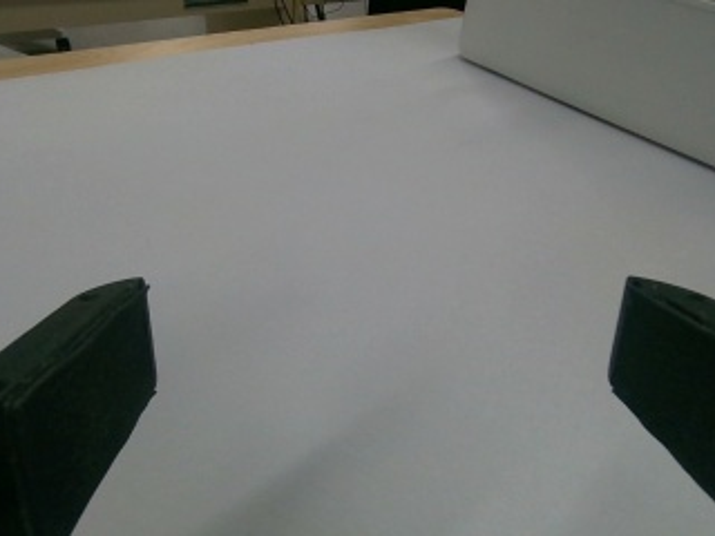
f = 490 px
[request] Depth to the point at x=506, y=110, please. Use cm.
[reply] 38.8 cm.
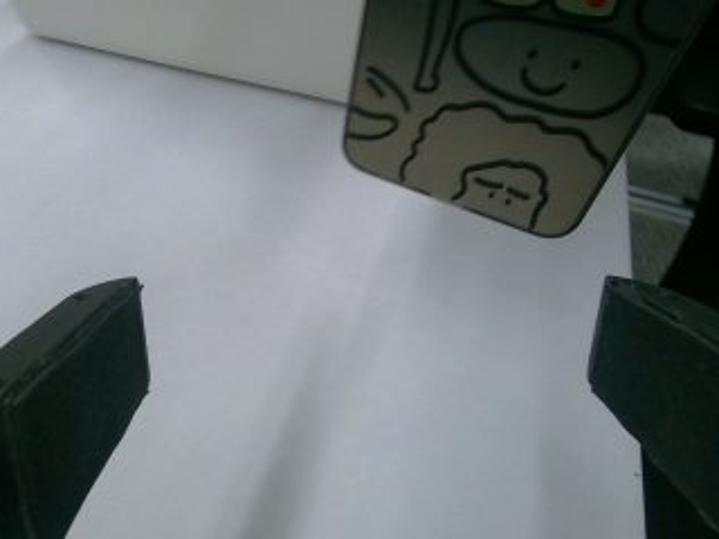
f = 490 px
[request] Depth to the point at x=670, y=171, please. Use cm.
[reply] 110.7 cm.
